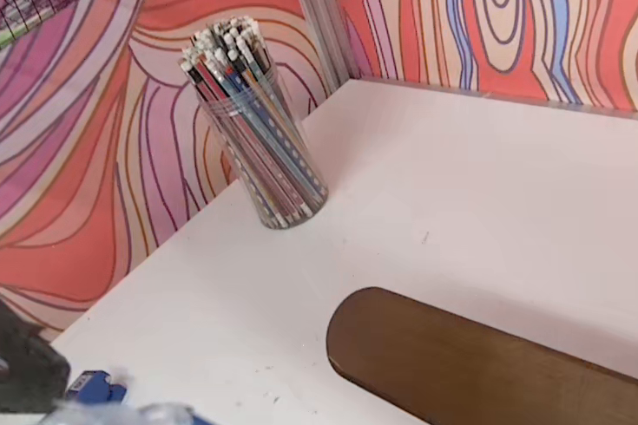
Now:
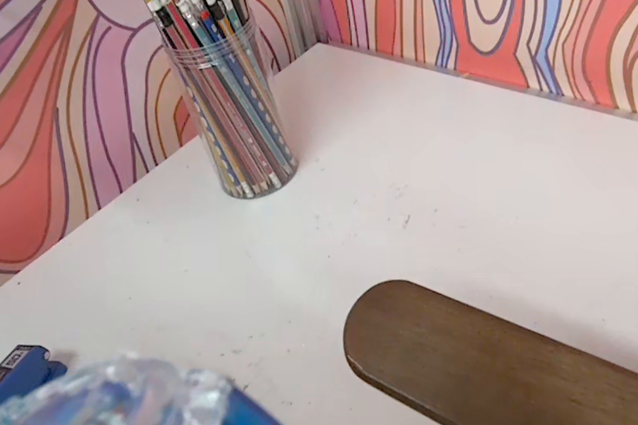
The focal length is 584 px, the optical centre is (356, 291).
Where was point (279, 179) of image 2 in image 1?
[310, 209]
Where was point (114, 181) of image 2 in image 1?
[169, 221]
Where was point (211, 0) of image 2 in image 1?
[233, 56]
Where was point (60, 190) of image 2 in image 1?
[123, 233]
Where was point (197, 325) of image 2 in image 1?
[236, 346]
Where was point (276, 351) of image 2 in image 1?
[304, 366]
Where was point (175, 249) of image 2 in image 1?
[219, 279]
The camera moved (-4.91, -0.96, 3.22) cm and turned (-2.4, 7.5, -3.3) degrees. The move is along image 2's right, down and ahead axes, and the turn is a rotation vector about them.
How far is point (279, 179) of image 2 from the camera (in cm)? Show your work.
Same point in image 1: (310, 209)
Lens distortion: small, but non-square pixels can throw off triangulation
Estimated depth: about 58.7 cm
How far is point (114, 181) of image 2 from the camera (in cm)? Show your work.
Same point in image 1: (169, 221)
Lens distortion: small, but non-square pixels can throw off triangulation
Estimated depth: about 69.2 cm
